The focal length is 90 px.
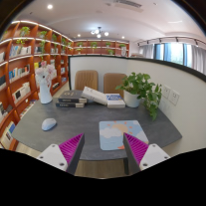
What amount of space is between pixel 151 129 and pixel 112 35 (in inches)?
170.39

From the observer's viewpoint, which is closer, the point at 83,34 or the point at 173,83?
the point at 173,83

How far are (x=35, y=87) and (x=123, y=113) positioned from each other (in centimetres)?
200.9

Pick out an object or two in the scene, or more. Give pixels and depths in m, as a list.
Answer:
- mouse (49, 123): 0.422 m
- leafy potted plant (140, 87): 0.521 m

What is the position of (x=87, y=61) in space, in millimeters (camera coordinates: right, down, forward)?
(-276, -770, 1462)

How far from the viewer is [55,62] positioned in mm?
2675

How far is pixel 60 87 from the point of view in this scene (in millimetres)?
3098

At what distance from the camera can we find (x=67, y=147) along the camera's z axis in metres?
0.097

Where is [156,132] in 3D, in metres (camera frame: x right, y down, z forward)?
(0.325, 0.184, 0.431)

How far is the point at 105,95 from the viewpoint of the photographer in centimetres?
80.3

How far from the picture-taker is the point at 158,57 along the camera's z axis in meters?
2.652

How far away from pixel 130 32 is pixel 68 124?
374.8 cm

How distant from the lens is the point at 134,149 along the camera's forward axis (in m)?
0.095

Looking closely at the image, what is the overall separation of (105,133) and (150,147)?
0.369 meters

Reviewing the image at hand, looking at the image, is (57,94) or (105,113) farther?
(57,94)

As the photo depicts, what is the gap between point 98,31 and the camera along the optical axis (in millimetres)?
2044

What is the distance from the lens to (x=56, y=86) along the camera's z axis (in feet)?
9.384

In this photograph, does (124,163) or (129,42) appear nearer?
(124,163)
